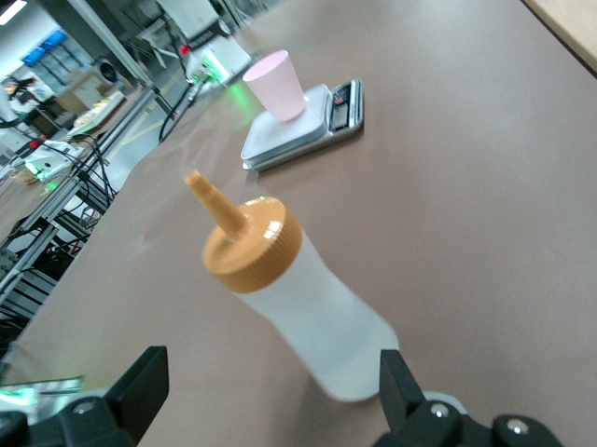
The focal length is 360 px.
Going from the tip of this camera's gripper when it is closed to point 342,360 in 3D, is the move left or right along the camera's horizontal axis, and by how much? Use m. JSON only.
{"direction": "right", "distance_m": 0.038}

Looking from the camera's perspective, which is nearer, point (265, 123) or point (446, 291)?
point (446, 291)

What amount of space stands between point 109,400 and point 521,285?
0.873ft

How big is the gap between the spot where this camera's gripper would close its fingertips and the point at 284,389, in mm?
158

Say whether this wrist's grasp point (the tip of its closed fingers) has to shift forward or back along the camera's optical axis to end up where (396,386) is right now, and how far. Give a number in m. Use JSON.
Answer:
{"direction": "back", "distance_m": 0.043}

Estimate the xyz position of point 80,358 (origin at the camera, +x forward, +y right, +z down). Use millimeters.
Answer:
(486, -299, 181)

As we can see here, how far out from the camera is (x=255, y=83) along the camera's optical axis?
0.51m

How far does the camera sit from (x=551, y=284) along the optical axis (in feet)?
0.82

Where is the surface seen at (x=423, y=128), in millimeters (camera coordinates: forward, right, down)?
(443, 152, -119)

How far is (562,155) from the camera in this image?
31.7cm

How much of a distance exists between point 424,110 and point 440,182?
0.15 m

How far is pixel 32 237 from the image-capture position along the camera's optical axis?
1.30 metres

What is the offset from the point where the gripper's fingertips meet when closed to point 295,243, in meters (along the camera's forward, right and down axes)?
(0.019, 0.008, -0.050)

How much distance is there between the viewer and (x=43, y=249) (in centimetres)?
131.3

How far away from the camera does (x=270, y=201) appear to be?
19.8cm

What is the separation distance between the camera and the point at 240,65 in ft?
3.48

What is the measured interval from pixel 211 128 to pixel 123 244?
0.35 m

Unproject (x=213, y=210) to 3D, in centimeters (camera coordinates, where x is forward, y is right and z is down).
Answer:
(17.8, -4.3, -0.7)

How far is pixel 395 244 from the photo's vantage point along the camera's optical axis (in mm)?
345

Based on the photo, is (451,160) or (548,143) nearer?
(548,143)

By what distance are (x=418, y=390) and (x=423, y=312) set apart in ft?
0.58

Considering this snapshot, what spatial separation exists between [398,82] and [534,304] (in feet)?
1.35

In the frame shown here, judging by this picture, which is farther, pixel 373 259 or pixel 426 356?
pixel 373 259

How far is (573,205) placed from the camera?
0.28 m

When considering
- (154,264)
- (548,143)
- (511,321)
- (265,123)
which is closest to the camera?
(511,321)

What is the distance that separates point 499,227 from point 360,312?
15.2cm

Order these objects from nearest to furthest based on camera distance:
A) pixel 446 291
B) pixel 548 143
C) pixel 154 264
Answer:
pixel 446 291 < pixel 548 143 < pixel 154 264
